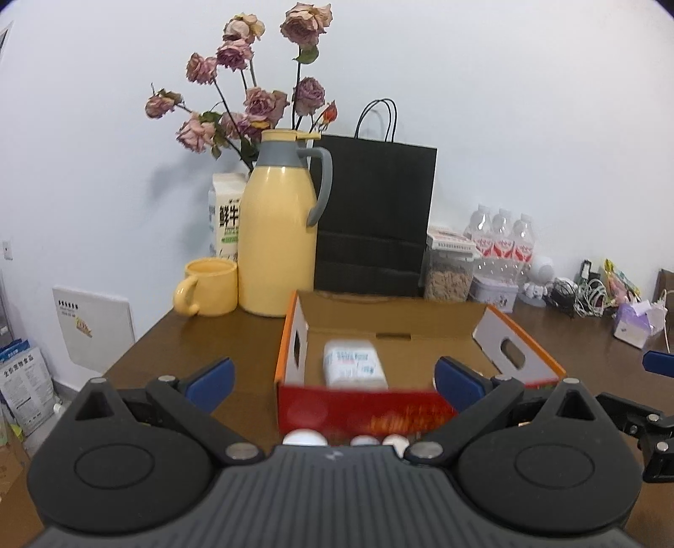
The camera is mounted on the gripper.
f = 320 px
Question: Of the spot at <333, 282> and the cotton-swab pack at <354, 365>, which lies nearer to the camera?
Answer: The cotton-swab pack at <354, 365>.

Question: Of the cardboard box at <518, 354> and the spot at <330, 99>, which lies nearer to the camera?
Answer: The cardboard box at <518, 354>.

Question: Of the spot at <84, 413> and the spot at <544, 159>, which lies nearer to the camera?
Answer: The spot at <84, 413>.

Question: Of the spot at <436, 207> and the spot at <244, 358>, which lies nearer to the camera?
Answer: The spot at <244, 358>.

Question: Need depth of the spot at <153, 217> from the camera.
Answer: 75.0 centimeters.

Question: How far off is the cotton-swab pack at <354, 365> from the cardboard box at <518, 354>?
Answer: 24.4 centimeters.

